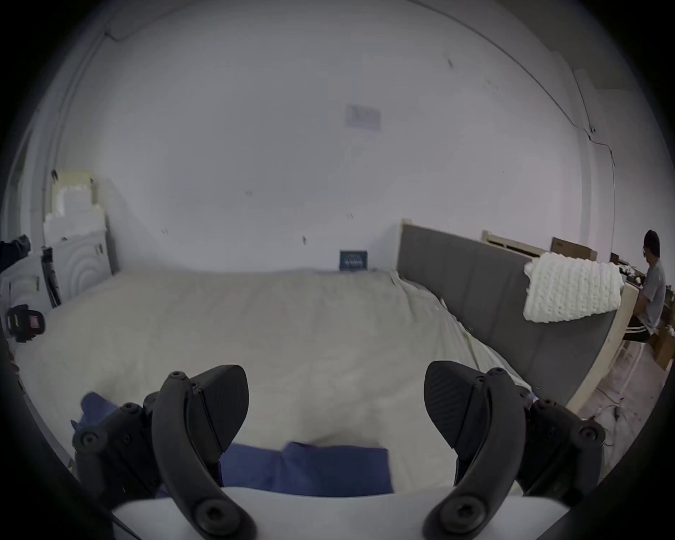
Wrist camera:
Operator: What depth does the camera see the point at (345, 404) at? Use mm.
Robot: 366
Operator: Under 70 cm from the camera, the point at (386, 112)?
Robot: no
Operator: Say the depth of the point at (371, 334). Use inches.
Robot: 23.5
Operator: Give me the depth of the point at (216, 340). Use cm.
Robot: 51.3
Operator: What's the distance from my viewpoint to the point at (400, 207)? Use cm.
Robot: 122.5
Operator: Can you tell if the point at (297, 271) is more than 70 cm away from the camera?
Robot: yes
